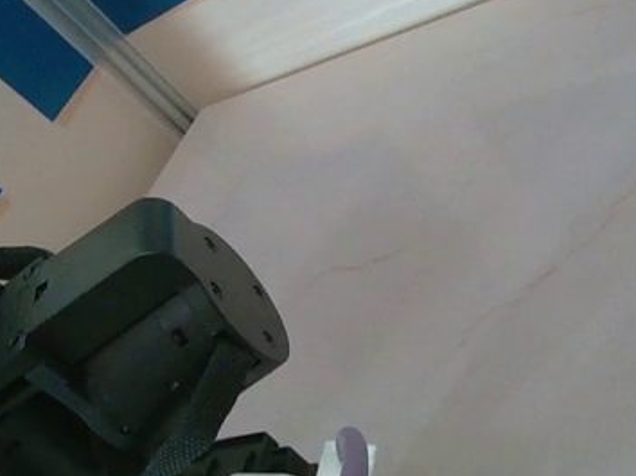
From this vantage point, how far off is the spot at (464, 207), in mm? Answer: ~480 mm
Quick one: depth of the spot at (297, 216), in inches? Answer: ~24.4 in
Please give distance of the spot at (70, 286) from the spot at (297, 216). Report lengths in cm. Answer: ~41.2 cm
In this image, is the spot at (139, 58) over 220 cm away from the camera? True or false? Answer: False
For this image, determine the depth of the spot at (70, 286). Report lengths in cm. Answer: ~21.2 cm
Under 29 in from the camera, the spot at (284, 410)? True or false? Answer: True
